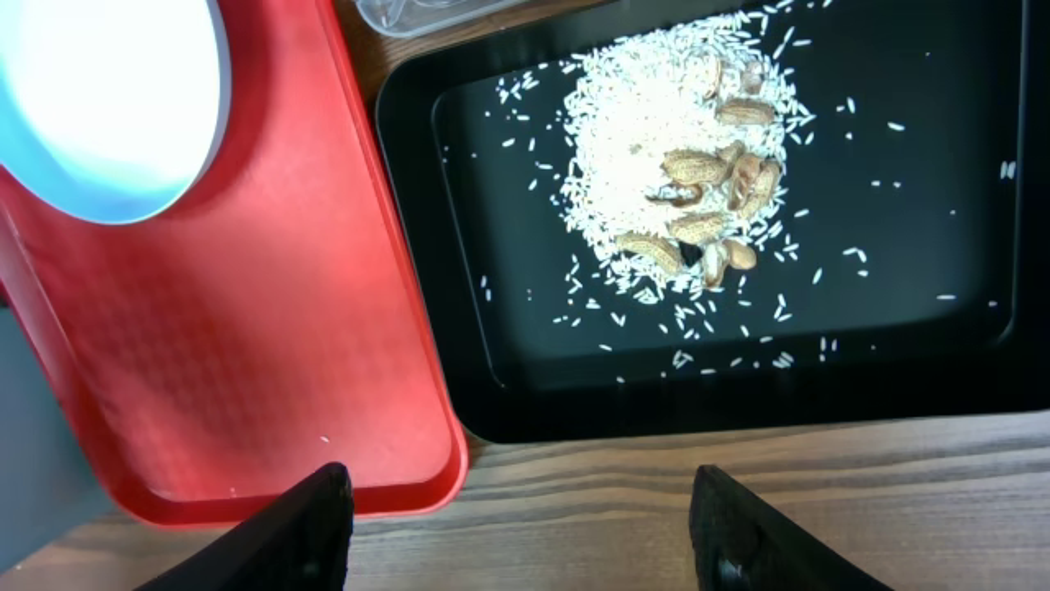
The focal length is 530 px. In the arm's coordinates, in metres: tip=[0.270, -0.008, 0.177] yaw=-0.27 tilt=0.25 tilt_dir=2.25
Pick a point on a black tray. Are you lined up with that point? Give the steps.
Black tray: at (935, 358)
Where the gripper would land: (595, 262)
Gap right in the image ≈ 0.159 m
Gap up in the image ≈ -0.037 m
Image right, in the arm's axes = (cos(yaw), sin(yaw)) = (cos(-0.27), sin(-0.27)) = (0.964, -0.267)
Image up, in the arm's axes = (-sin(yaw), cos(yaw)) = (0.267, 0.964)
Move = gap right × image right + gap up × image up = 0.159 × (0.964, -0.267) + (-0.037) × (0.267, 0.964) = (0.143, -0.078) m
Goal = tip + move = (0.270, -0.008) + (0.143, -0.078) = (0.413, -0.086) m
Distance to move = √(0.143² + (-0.078)²) = 0.163 m
Lined up (within 0.02 m)? 0.163 ≥ 0.02, so no
